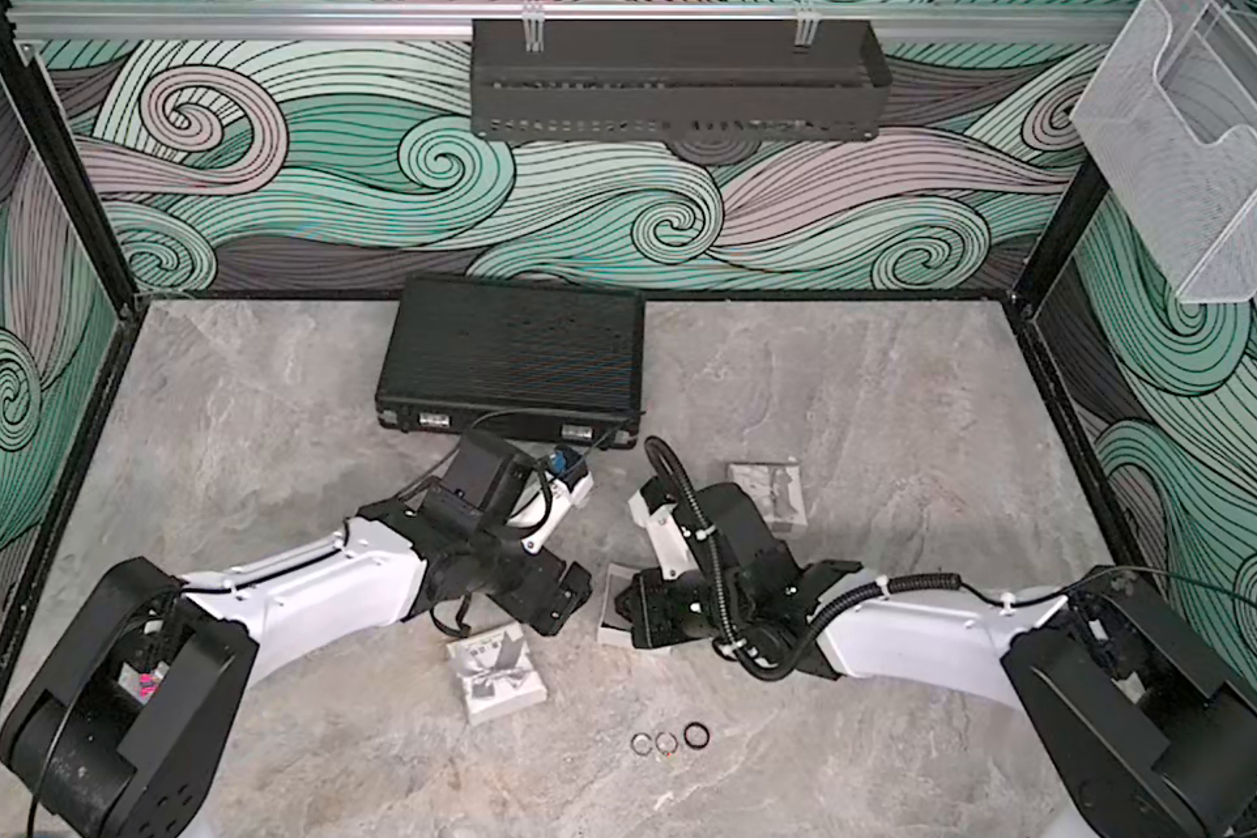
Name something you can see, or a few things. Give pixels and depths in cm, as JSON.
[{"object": "black ribbed hard case", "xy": [567, 336], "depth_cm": 111.0}]
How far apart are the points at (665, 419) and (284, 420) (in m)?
0.448
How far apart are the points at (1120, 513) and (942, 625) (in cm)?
67.7
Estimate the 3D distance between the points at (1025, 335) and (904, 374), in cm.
22.4
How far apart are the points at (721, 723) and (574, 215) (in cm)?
62.4
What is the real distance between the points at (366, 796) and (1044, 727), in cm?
57.2
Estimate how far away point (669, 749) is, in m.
0.866
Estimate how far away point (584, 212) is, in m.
1.192
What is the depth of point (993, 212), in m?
1.194
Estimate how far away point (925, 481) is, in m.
1.059
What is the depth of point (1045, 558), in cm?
98.6
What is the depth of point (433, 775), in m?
0.851
